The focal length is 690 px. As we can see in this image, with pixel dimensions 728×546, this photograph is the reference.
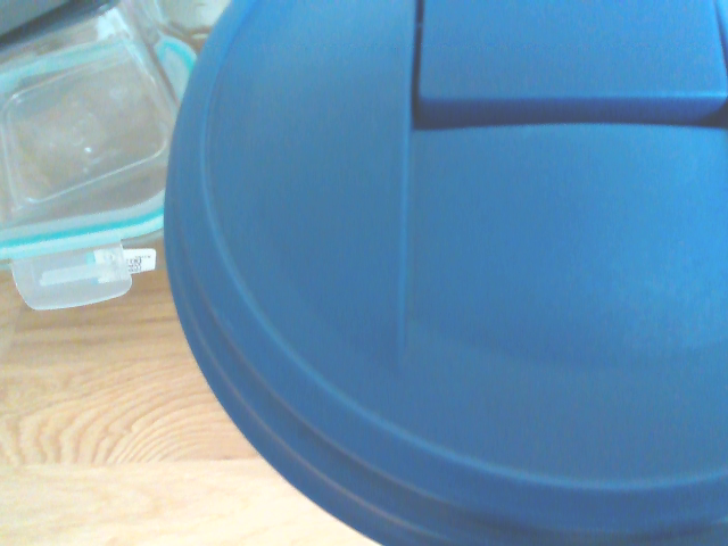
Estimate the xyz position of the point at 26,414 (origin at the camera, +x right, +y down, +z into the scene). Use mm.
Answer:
(-162, 71, 333)

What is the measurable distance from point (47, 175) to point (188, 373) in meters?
0.12

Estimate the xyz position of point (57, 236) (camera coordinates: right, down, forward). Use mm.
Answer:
(-134, -13, 303)

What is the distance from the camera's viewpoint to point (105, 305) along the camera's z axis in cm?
36.0

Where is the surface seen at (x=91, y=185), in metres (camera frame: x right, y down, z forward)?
(-0.127, -0.037, 0.321)

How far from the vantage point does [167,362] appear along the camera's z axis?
341mm

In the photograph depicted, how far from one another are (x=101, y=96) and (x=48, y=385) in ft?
0.48

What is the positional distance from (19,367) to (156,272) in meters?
0.08

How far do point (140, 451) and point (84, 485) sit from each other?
0.03 meters

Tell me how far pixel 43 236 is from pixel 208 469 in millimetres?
127

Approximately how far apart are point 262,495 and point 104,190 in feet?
0.51

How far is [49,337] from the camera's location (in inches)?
13.84

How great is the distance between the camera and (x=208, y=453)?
31.8 cm

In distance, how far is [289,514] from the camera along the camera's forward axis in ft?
1.00

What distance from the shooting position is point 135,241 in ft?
1.04

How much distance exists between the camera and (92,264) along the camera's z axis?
12.15 inches

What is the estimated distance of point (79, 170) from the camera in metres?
0.33

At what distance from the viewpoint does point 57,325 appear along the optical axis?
0.35 metres
